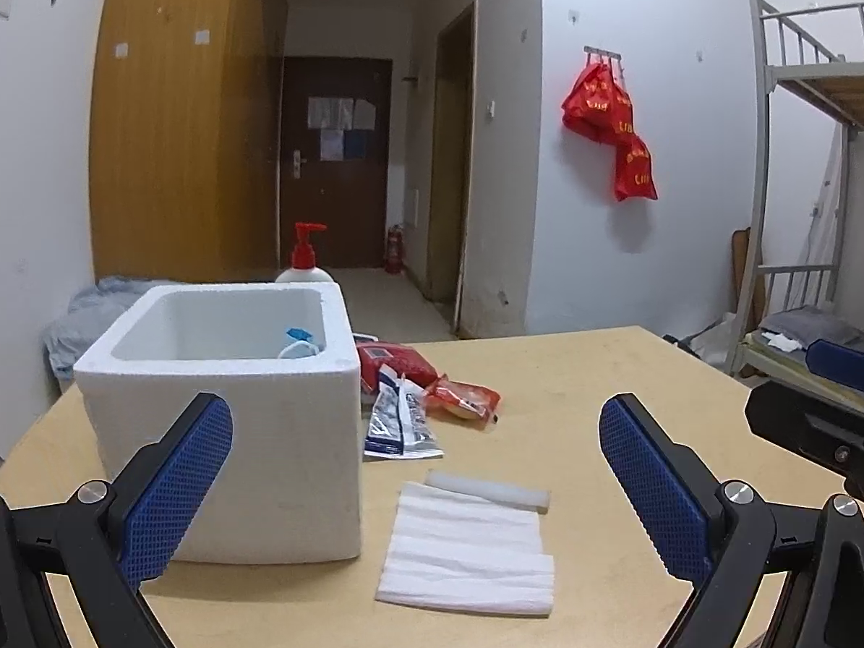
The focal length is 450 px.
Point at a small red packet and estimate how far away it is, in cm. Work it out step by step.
Location: (464, 399)
Edge pixels: (425, 391), (496, 411)
Span in pixels = sqrt((496 - 425)^2 + (411 - 391)^2) = 74 px
Physical span: about 8.2 cm
Distance = focal length * physical span / span in pixels = 450 * 8.2 / 74 = 49.9 cm
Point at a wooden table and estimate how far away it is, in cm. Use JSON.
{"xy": [593, 401], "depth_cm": 50.8}
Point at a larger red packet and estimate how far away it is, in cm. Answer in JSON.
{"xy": [393, 360], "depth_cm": 49.9}
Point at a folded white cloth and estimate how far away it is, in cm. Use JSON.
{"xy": [470, 548], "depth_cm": 28.2}
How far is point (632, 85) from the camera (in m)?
1.740
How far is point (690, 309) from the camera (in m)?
2.096
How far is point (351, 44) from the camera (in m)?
3.877
